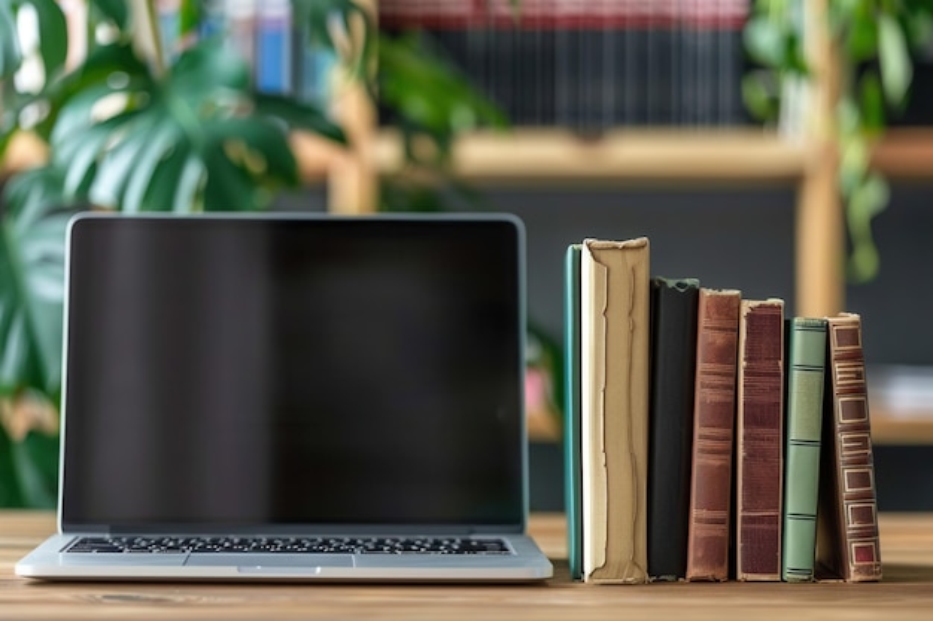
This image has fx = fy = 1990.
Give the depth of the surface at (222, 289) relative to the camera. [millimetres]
Around 1372 millimetres

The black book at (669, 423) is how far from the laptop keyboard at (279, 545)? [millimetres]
Around 271 millimetres

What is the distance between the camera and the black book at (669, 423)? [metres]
Around 1.267 metres

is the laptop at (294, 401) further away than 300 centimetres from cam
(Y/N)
N

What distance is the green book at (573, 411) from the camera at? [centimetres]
Around 126.7 centimetres

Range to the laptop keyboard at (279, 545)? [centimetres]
Around 131.5 centimetres

